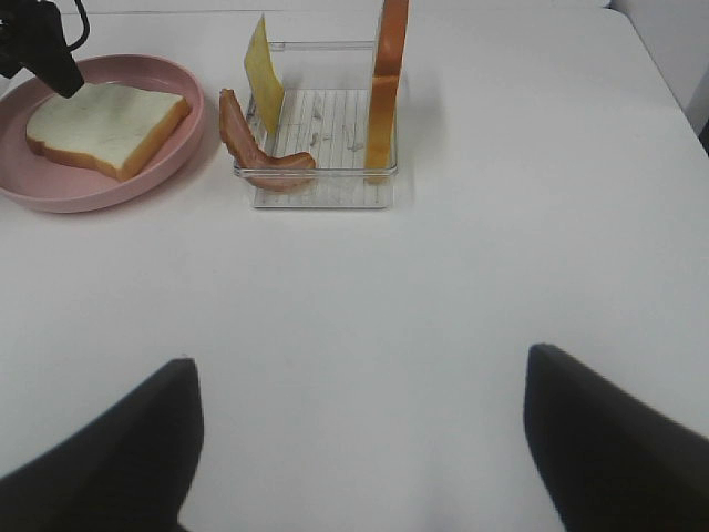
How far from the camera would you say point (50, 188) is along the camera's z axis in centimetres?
49.4

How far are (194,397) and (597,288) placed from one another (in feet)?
1.219

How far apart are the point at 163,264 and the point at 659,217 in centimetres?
40.6

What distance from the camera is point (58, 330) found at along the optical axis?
40.8 cm

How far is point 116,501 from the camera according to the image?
0.264ft

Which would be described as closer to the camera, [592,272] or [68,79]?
[592,272]

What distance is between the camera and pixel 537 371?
112 mm

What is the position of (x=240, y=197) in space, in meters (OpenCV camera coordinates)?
(-0.101, -0.043, 0.490)

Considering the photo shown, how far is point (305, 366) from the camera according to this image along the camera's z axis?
38.4 centimetres

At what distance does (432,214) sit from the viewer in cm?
47.1

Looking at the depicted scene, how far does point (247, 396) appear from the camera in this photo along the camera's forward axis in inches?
14.65

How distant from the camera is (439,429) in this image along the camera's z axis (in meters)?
0.353

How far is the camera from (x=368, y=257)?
1.454 ft

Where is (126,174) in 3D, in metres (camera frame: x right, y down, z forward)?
(-0.201, -0.063, 0.492)

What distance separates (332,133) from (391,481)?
12.90 inches

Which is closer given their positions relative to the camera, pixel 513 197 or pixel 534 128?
pixel 513 197

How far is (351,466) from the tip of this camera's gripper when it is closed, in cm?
24.4

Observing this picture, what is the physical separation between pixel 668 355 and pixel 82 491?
1.314 ft

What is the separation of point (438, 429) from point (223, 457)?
136mm

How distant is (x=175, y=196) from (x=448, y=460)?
0.317m

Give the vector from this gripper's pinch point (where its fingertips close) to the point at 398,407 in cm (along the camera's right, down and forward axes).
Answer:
(2.8, 7.4, 24.3)

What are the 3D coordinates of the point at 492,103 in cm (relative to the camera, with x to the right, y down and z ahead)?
(13.9, -14.4, 56.2)

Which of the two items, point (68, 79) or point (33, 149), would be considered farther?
point (33, 149)

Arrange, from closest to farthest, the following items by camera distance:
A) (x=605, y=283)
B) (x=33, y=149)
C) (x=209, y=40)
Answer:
(x=605, y=283) < (x=33, y=149) < (x=209, y=40)

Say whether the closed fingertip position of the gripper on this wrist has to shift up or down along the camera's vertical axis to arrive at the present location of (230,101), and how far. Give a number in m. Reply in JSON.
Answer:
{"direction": "up", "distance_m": 0.144}

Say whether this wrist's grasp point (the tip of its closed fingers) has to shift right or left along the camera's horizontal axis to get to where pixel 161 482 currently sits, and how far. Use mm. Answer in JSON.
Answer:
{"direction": "left", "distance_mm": 34}

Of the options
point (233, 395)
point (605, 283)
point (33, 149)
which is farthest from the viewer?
point (33, 149)
